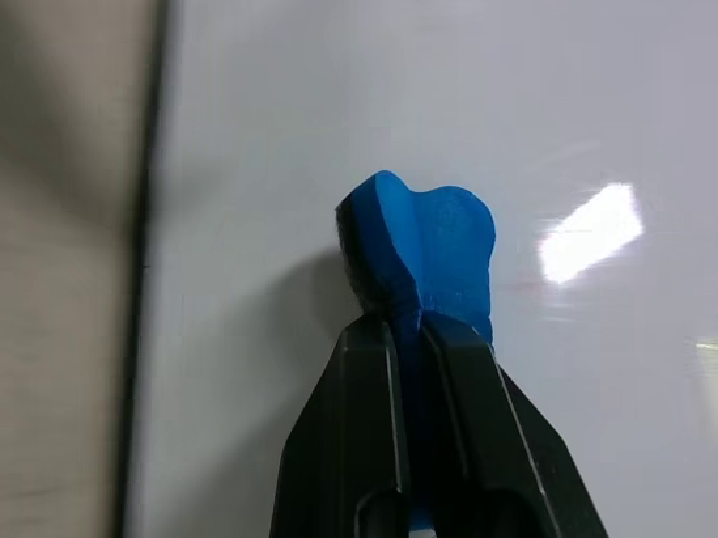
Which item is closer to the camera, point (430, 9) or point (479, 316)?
point (479, 316)

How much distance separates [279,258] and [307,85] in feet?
0.176

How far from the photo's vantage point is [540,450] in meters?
0.064

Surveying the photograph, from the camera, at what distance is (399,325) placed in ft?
0.301

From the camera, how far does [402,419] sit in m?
0.065

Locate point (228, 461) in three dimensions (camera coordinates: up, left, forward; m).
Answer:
(-0.041, 0.028, 0.109)

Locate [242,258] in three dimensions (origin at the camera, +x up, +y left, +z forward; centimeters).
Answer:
(0.3, 2.9, 12.7)

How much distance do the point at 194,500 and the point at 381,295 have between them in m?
0.059

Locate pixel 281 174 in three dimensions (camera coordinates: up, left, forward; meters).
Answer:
(0.025, 0.020, 0.136)

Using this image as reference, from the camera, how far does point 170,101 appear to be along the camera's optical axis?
142mm

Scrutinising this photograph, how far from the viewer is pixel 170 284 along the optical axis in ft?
0.408

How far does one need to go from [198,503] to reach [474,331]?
0.069 metres

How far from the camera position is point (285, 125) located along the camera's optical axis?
14.2cm

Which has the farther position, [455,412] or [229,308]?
[229,308]

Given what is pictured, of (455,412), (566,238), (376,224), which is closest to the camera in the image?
(455,412)

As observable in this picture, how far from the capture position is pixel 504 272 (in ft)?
0.424

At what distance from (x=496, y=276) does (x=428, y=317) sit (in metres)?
0.044

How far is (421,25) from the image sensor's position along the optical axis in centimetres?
15.4

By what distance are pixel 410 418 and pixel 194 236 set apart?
0.078 meters

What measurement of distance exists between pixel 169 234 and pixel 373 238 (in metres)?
0.059

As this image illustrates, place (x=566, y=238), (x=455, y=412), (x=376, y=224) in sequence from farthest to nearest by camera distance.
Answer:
(x=566, y=238) > (x=376, y=224) > (x=455, y=412)

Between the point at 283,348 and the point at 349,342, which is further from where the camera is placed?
the point at 283,348

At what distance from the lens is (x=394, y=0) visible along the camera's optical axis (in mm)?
157
